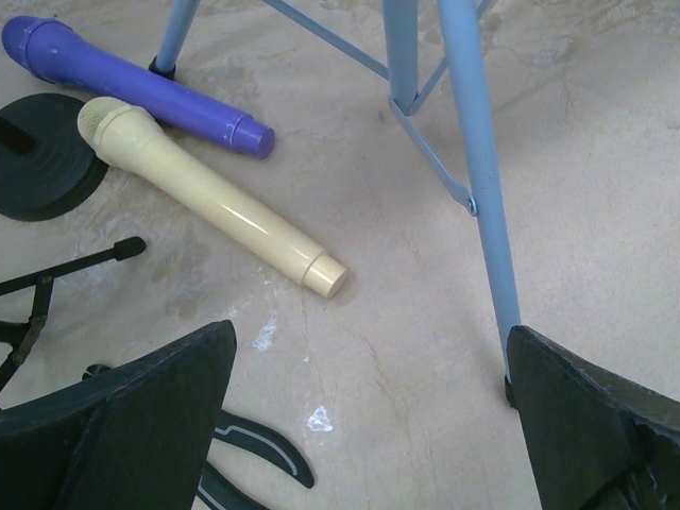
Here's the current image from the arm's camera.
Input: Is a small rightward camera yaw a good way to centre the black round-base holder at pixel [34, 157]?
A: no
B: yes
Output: A
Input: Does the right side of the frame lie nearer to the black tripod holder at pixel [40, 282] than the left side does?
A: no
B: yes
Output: A
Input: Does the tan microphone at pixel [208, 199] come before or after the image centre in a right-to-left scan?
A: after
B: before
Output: A
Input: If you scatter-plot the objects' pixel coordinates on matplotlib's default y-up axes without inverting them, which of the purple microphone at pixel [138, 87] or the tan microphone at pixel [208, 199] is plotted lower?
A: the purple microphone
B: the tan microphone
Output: A
